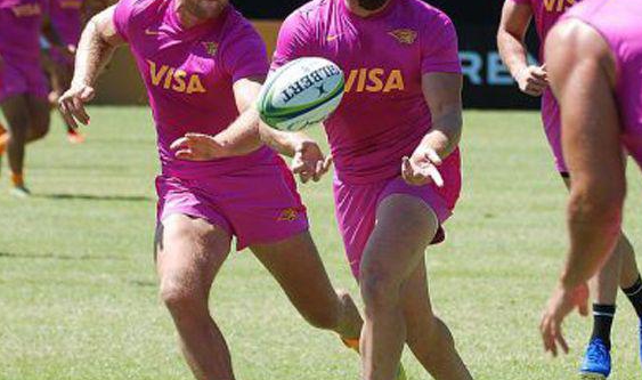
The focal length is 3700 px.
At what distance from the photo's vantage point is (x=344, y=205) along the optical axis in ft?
49.1

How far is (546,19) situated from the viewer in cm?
1825

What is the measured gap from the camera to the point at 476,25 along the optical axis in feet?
219

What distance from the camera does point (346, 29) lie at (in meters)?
14.4

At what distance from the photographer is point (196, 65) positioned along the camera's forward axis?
14.9m

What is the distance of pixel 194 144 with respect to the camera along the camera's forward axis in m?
13.8

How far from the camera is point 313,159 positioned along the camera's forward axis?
43.4 feet

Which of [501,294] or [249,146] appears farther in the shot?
[501,294]

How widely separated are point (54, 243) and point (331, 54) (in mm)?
15099

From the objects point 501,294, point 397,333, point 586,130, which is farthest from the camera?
point 501,294

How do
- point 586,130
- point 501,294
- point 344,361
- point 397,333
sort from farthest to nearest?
1. point 501,294
2. point 344,361
3. point 397,333
4. point 586,130

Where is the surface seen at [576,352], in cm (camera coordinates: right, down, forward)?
(139, 88, 2006)

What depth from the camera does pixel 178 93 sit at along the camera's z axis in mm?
15052

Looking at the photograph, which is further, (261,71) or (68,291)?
(68,291)

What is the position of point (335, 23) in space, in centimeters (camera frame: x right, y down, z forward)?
(6, -65, 1449)

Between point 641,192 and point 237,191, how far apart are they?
75.2ft

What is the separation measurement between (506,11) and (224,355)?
173 inches

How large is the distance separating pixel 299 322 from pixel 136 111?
4107 centimetres

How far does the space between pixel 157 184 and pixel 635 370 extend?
4151 millimetres

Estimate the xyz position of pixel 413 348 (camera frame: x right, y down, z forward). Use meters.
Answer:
(0.36, 0.62, 14.48)

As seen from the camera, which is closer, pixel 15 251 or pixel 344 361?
pixel 344 361

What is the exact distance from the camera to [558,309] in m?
10.0

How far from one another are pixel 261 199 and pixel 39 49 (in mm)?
22328
